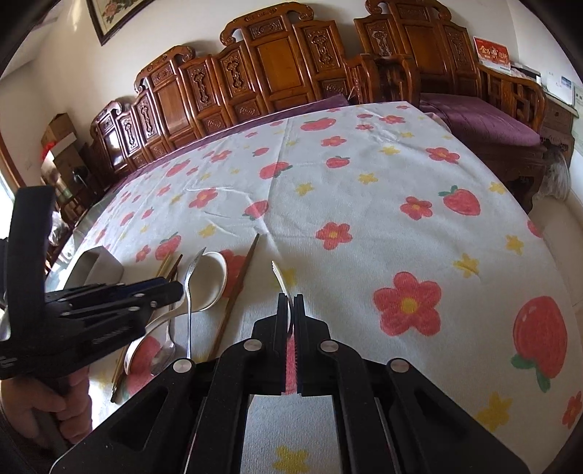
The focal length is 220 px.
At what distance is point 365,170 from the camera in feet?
0.892

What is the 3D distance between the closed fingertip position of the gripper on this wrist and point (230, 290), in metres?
0.097

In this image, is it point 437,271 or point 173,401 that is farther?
point 437,271

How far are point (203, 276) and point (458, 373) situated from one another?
0.744 feet

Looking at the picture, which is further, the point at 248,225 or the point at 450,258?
the point at 248,225

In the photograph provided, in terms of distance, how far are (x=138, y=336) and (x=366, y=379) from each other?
120 millimetres

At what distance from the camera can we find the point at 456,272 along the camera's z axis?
149 millimetres

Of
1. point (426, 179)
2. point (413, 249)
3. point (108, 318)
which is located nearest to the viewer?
point (108, 318)

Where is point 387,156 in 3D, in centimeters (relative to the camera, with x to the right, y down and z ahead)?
(14.0, -12.9, 28.3)

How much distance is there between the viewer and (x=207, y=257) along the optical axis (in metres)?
0.205

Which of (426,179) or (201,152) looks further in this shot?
(201,152)

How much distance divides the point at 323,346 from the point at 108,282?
337mm

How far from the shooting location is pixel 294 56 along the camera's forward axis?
84.2 centimetres

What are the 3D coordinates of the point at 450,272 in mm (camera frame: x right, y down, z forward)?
(132, 22, 151)

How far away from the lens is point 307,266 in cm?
20.0

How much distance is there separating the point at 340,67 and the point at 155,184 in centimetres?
101.4

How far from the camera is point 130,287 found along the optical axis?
0.159 meters

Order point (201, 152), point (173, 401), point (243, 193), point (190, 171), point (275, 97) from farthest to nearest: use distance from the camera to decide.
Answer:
point (275, 97) > point (201, 152) > point (190, 171) > point (243, 193) > point (173, 401)

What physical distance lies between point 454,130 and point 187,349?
2.670 feet

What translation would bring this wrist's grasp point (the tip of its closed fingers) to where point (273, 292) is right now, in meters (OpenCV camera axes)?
(-0.016, 0.004, 0.063)

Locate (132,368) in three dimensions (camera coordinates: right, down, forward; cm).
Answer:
(-17.1, 13.2, 17.1)

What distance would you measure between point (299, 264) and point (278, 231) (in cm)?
5.3

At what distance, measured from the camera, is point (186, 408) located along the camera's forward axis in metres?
0.052

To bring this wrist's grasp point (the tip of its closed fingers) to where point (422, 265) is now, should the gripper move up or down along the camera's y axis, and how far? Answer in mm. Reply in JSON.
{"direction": "up", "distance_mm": 21}

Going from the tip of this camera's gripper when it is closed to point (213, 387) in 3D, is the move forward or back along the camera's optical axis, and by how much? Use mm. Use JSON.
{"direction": "back", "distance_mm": 73}

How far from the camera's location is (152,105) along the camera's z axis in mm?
1062

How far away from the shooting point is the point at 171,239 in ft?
0.982
